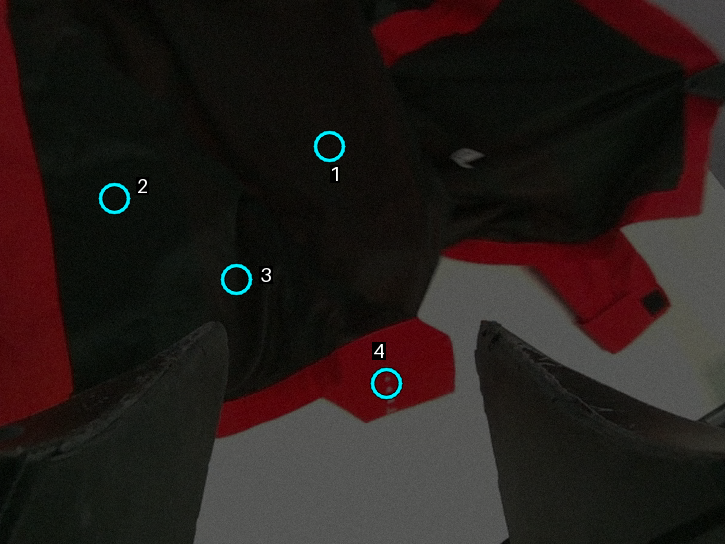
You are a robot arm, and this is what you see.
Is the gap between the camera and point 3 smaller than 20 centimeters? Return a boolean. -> false
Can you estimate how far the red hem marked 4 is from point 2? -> roughly 23.4 centimeters
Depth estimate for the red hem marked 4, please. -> roughly 38.5 centimeters
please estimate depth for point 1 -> roughly 46.3 centimeters
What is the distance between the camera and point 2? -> roughly 35.6 centimeters
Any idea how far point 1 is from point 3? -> roughly 15.9 centimeters
